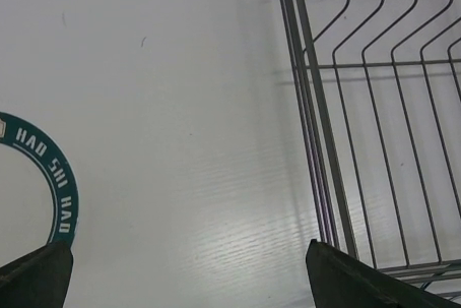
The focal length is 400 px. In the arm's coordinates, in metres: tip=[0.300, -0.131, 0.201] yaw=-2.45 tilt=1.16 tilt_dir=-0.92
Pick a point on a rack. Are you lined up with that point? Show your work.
Rack: at (407, 45)
Spot straight below the gripper: (173, 288)
Offset right in the image ≈ 0.242 m
Offset up in the image ≈ 0.248 m
Image right, in the arm's axes = (cos(yaw), sin(yaw)) = (cos(-2.45), sin(-2.45)) = (-0.770, -0.638)
Image up, in the arm's axes = (-sin(yaw), cos(yaw)) = (0.638, -0.770)
Move = offset right × image right + offset up × image up = 0.242 × (-0.770, -0.638) + 0.248 × (0.638, -0.770) = (-0.028, -0.345) m
Goal = tip + move = (0.300, -0.131) + (-0.028, -0.345) = (0.272, -0.476) m
Length of the move = √((-0.028)² + (-0.345)²) = 0.346 m
Lined up (within 0.02 m)? 0.346 ≥ 0.02, so no
